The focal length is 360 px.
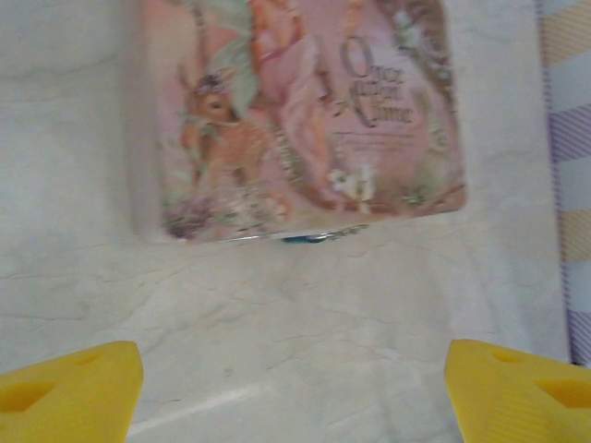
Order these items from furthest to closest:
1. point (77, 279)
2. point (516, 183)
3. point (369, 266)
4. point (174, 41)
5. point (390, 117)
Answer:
point (516, 183)
point (369, 266)
point (390, 117)
point (77, 279)
point (174, 41)

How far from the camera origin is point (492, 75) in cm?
50.6

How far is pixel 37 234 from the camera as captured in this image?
0.205m

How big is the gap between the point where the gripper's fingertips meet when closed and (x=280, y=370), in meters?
0.210

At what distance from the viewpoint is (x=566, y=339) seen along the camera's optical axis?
1.908ft

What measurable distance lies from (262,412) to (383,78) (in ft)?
0.855

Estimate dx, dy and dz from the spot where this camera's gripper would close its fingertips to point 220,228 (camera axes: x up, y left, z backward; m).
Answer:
(0.032, 0.035, -0.082)

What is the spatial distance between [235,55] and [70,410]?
170mm

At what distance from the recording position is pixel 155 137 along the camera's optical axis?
161mm

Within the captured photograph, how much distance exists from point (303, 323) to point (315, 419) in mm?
82

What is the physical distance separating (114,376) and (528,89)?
686 millimetres

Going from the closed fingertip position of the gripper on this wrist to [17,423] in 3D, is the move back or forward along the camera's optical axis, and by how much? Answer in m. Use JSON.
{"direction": "back", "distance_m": 0.036}

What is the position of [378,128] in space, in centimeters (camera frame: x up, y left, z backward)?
(6.3, -5.9, -24.4)

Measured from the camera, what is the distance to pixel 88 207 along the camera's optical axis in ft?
0.722

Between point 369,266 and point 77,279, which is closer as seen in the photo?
point 77,279

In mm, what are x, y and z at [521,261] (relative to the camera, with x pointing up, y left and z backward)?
(-56, -330, -514)

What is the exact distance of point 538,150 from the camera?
0.571 meters

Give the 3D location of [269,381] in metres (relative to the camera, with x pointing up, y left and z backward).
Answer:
(-0.123, 0.016, -0.280)

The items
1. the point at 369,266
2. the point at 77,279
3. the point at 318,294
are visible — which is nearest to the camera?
the point at 77,279

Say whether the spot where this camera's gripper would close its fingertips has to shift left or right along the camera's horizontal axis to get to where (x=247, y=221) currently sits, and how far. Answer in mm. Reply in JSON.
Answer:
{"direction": "left", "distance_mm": 22}

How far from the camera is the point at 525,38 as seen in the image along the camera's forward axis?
0.573 metres

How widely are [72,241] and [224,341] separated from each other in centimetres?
12.2

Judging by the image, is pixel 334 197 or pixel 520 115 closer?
pixel 334 197

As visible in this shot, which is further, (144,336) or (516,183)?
(516,183)

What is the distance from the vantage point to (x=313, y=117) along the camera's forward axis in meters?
0.214

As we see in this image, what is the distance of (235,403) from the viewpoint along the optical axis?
264mm

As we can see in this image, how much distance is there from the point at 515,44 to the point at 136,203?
608mm
